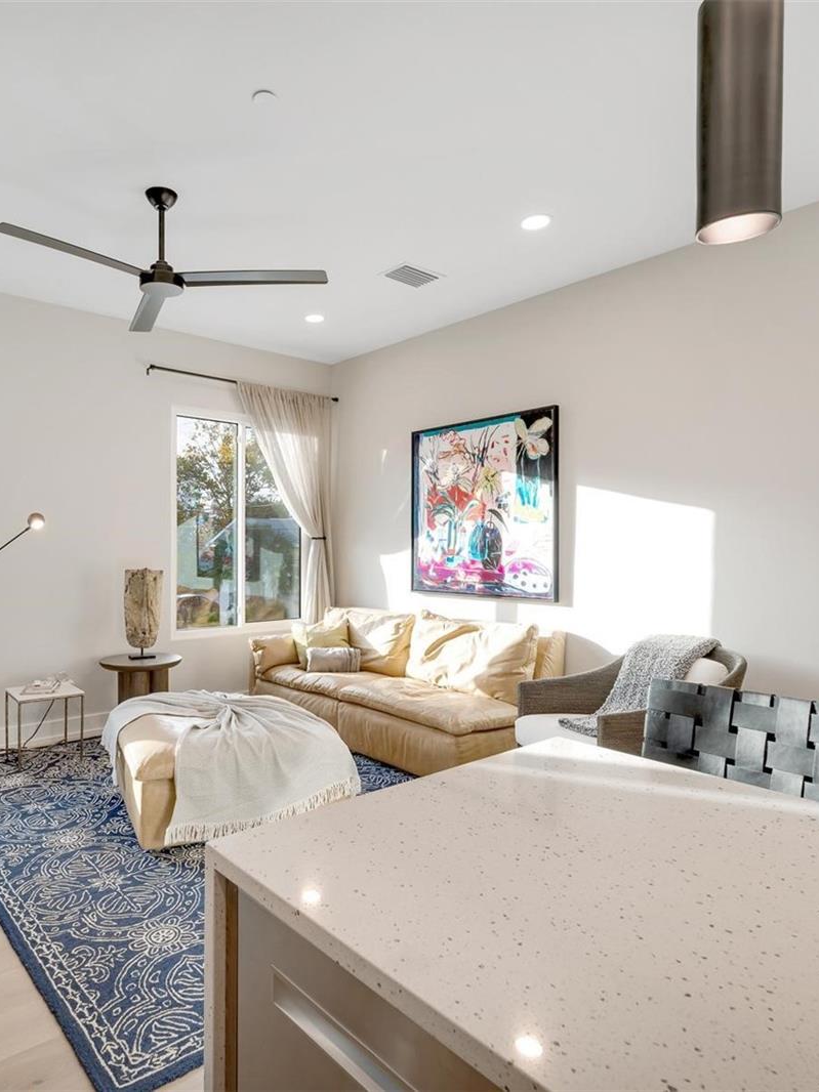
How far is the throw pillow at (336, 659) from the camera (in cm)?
473.8
